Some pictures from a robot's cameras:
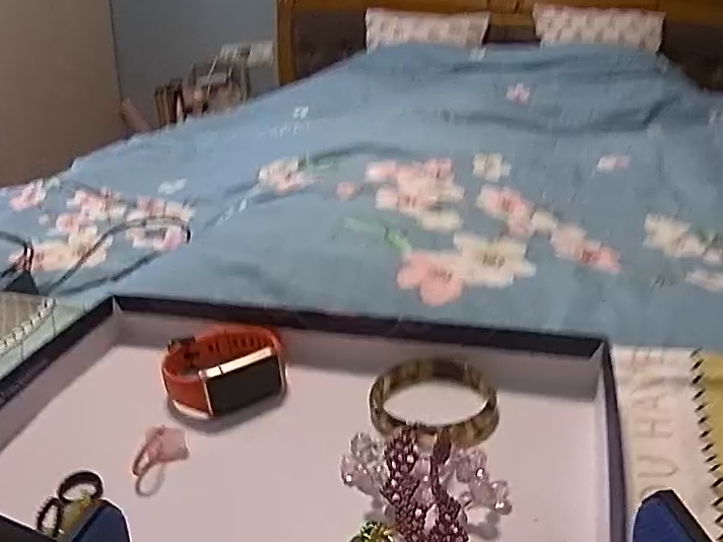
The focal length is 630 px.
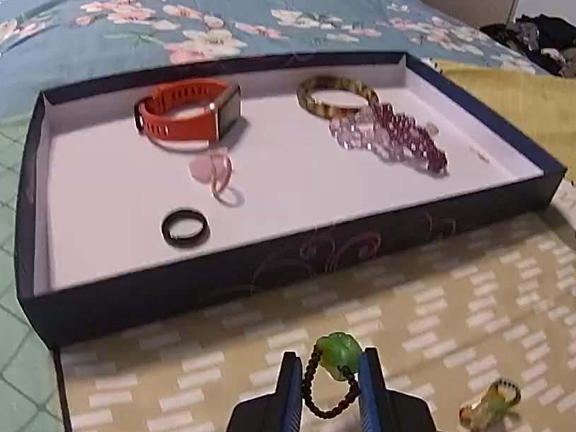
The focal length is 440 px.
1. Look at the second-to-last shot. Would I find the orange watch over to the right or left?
left
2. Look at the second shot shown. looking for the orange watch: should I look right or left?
left
